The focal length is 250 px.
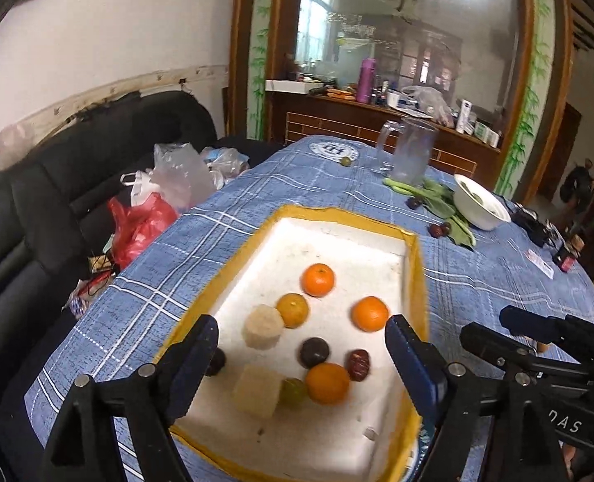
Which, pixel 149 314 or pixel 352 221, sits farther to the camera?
pixel 352 221

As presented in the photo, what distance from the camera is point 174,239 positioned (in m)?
0.31

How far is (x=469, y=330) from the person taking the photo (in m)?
0.12

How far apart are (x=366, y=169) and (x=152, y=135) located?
0.88 metres

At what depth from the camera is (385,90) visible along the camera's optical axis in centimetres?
101.2

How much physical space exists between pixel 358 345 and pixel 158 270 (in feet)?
0.76

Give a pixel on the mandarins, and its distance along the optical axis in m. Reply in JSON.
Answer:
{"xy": [370, 313], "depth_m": 0.220}

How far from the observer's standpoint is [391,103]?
40.65 inches

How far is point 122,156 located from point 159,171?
344 mm

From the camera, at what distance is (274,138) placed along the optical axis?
52.08 inches

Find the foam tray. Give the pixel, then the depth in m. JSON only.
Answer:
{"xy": [416, 268], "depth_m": 0.256}

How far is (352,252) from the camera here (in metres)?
0.32

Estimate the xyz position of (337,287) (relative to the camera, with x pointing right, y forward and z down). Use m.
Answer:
(0.046, 0.276, 0.052)

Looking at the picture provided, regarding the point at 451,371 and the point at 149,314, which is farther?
the point at 149,314

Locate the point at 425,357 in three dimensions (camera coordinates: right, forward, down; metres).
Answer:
(0.046, 0.075, 0.042)

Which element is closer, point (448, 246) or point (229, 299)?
point (229, 299)

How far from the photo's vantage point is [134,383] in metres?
0.06

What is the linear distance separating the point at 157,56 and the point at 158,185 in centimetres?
89.5

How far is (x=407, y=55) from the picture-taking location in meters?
0.90
